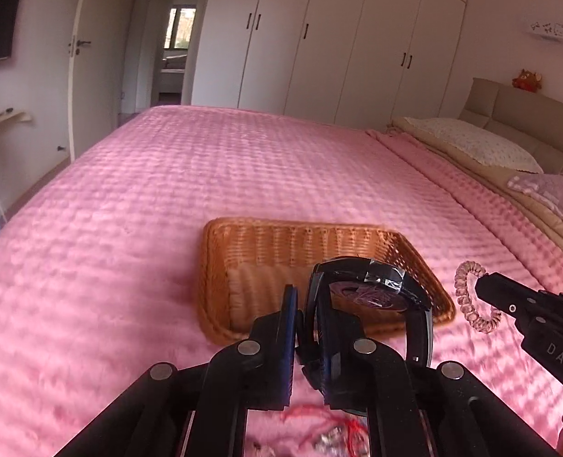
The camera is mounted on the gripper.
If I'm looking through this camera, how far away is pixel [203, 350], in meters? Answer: 0.263 m.
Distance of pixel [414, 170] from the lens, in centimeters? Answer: 98.6 cm.
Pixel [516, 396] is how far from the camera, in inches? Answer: 8.8 in.
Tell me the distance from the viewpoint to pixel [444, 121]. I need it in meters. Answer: 1.262 m.
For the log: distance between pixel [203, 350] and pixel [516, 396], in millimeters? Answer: 398 mm.
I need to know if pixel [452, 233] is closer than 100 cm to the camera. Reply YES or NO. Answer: YES.
